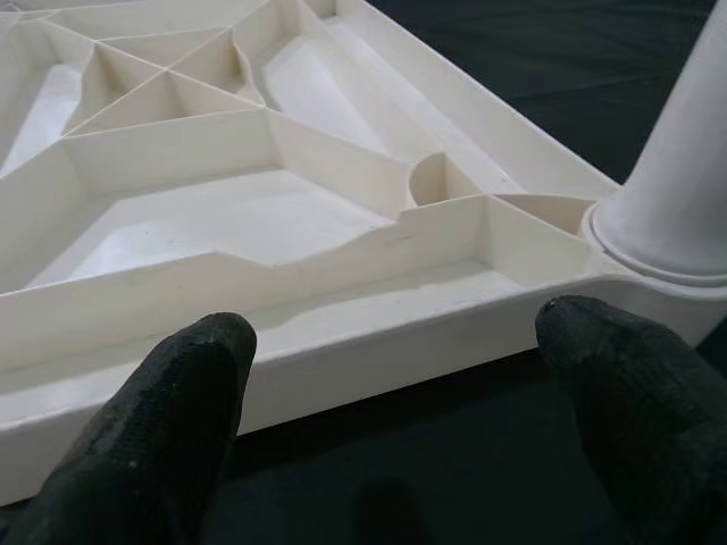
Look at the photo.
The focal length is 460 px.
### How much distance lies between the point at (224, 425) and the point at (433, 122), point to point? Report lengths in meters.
0.245 m

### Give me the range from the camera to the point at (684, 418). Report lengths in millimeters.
62 mm

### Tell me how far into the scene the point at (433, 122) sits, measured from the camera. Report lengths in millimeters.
283 mm

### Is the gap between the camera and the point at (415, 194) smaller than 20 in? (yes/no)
yes

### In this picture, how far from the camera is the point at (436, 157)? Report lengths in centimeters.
20.6 cm

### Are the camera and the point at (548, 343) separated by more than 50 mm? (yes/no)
yes

